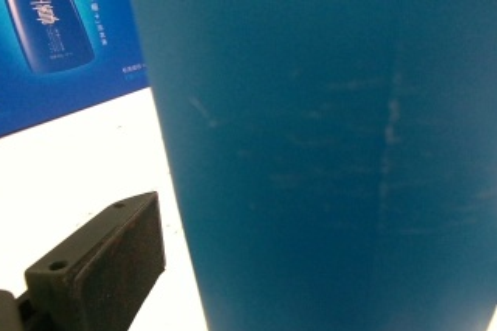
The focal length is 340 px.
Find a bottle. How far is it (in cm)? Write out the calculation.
Pixel: (56, 50)
Edges: (20, 40), (82, 20)
Size in pixels = sqrt((82 - 20)**2 + (40 - 20)**2) = 65 px
Actual size ~ 6.2 cm
Depth = focal length * actual size / size in pixels = 340 * 6.2 / 65 = 32.4 cm
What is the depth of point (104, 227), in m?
0.075
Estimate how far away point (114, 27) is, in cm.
38.0
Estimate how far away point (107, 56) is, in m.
0.385
